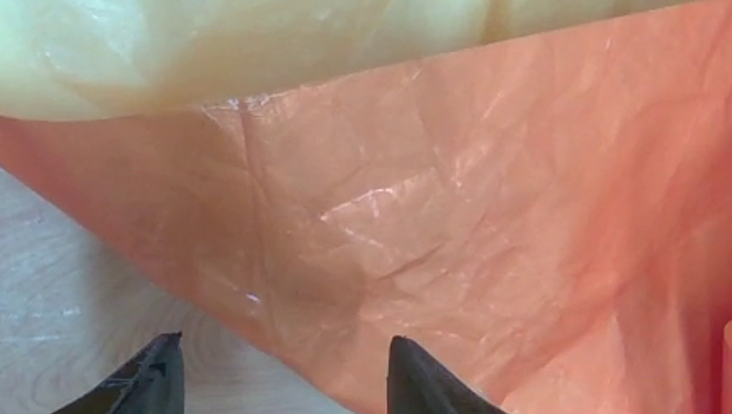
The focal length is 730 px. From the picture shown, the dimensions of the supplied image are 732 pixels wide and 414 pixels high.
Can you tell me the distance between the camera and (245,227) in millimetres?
182

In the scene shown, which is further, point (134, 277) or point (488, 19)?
point (488, 19)

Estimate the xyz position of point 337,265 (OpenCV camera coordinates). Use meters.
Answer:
(-0.008, 0.015, 0.188)

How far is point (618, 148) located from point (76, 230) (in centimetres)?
14.8

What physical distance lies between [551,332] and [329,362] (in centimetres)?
6.6

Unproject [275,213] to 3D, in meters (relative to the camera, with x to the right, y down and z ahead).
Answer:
(-0.023, 0.002, 0.181)

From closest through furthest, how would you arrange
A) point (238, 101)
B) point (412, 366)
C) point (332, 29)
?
1. point (412, 366)
2. point (238, 101)
3. point (332, 29)

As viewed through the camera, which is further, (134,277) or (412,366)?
(134,277)

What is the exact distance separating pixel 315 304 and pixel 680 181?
0.112m

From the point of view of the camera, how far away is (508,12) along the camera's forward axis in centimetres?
21.6

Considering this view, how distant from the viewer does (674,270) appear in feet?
0.736

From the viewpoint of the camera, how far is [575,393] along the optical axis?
0.716ft

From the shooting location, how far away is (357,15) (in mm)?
202

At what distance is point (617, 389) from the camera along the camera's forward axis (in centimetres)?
22.1

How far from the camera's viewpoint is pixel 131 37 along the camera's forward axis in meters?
0.184

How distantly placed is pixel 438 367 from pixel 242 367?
0.091m

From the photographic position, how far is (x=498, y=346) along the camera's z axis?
0.681ft

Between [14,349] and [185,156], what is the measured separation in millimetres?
70

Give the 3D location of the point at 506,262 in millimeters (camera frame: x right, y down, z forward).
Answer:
(38, 15, 202)

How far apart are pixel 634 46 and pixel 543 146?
37 millimetres

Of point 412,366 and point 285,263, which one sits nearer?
point 412,366

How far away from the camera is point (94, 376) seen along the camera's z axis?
0.614 feet

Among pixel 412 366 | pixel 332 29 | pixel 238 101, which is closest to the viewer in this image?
pixel 412 366
